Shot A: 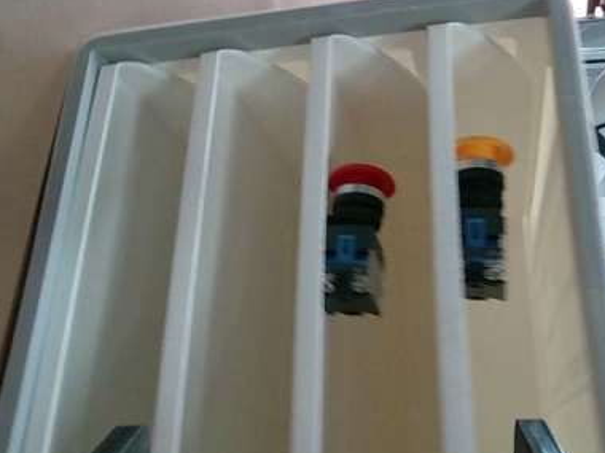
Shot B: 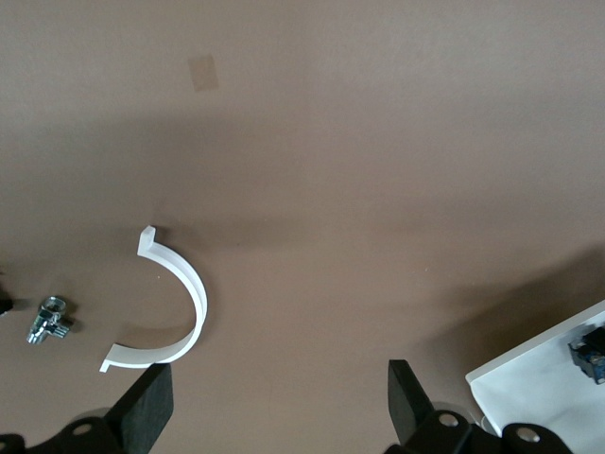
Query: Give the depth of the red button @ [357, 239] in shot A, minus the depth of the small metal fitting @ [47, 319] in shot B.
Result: -9.3 centimetres
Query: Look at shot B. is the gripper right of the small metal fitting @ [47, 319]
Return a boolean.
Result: True
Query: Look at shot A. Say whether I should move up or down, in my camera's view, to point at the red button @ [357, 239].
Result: Up
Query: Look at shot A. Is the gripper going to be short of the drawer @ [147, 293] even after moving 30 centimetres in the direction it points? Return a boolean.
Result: False
